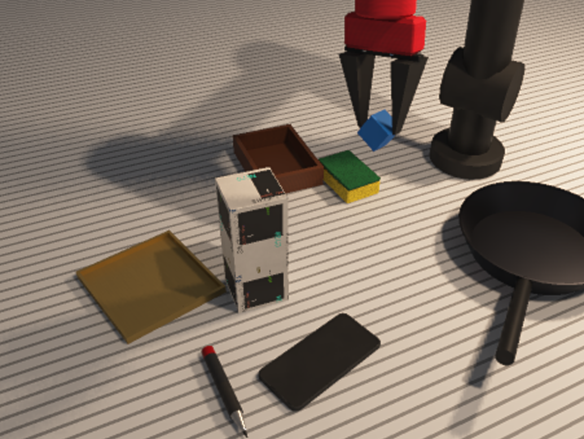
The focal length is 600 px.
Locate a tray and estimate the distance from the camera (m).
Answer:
(280, 157), 1.099 m

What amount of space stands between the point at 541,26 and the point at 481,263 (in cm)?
102.4

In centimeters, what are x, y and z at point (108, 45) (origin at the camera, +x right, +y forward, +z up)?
(-43.9, 147.8, 41.4)

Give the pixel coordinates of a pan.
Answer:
(538, 245)

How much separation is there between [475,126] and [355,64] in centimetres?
43.1

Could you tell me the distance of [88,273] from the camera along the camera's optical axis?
863mm

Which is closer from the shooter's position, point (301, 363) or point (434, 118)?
point (301, 363)

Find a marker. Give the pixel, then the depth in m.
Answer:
(224, 387), 0.696 m

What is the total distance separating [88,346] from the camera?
2.510ft

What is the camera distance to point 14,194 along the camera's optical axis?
1013 mm

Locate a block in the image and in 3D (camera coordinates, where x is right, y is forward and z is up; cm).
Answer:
(377, 130), at (9.6, 67.5, 10.0)

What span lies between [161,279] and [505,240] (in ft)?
1.712

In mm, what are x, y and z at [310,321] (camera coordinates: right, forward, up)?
(24, 795, -136)

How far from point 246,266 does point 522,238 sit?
447 mm

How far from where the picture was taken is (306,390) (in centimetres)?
70.1

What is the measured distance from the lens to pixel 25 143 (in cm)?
113.7

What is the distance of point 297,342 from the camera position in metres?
0.768

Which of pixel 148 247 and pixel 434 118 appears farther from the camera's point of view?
pixel 434 118

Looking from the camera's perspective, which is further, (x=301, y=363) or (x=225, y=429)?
(x=301, y=363)

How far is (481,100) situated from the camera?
96.6cm

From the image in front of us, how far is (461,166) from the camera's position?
1.035 metres
